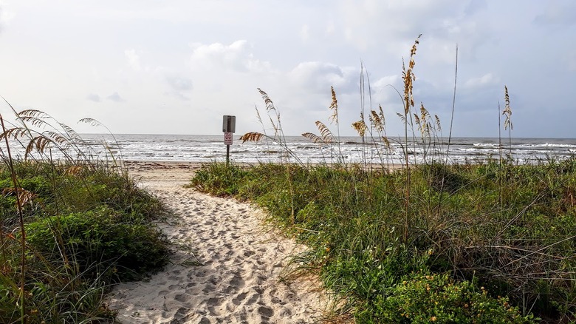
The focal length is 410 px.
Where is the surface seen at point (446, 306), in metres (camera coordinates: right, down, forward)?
(1.15, 1.05, 2.94)

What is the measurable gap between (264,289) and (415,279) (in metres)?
1.65

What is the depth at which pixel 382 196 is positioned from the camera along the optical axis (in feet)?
17.0

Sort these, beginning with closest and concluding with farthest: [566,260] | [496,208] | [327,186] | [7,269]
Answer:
[7,269] < [566,260] < [496,208] < [327,186]

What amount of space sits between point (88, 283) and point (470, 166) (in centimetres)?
870

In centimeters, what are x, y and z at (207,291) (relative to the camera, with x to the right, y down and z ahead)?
(-84, 134, 419)

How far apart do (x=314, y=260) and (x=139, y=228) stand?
2.17 m

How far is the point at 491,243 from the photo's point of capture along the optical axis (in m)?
3.87

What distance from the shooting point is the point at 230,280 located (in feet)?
14.6

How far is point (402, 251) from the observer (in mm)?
3756

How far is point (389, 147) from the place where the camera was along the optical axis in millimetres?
5270

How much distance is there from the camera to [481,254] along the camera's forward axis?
3.82 m

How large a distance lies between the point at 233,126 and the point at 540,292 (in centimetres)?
1026

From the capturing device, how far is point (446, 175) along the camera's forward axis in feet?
26.4

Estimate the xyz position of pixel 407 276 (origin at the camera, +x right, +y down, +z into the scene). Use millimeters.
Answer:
(1018, 974, 3463)

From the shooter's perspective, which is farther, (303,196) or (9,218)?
(303,196)

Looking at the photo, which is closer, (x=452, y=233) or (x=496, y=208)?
(x=452, y=233)

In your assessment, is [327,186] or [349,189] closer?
[349,189]

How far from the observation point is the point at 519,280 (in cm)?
356

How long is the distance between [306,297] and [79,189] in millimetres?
4198

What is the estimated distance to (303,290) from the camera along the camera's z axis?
4.20 metres

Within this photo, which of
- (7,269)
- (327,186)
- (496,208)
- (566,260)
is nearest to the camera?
(7,269)

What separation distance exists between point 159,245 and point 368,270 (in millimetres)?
2595
